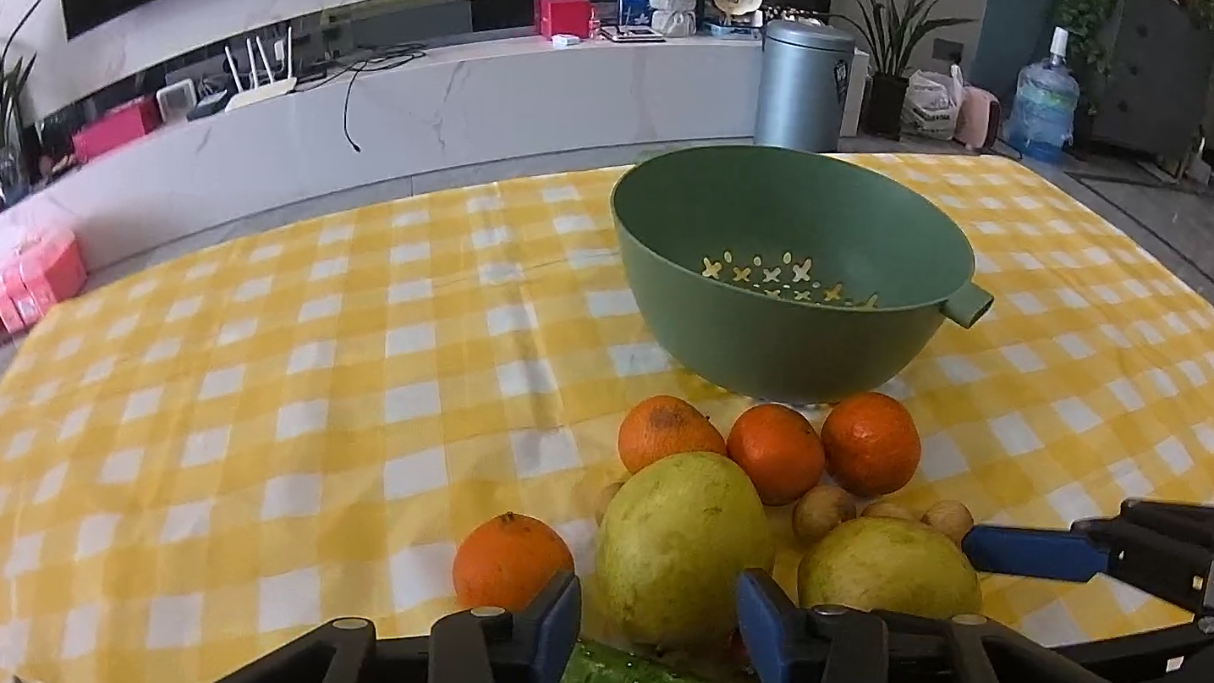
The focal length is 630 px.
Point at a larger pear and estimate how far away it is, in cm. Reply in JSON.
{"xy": [681, 548], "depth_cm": 19.1}
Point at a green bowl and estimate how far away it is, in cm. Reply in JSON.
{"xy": [792, 277], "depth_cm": 39.2}
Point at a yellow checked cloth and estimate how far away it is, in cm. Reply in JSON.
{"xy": [275, 394], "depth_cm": 31.1}
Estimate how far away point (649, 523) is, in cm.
19.6
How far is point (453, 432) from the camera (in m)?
0.297
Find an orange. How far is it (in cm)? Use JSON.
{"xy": [512, 561], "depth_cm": 20.9}
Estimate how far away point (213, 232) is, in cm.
132.3
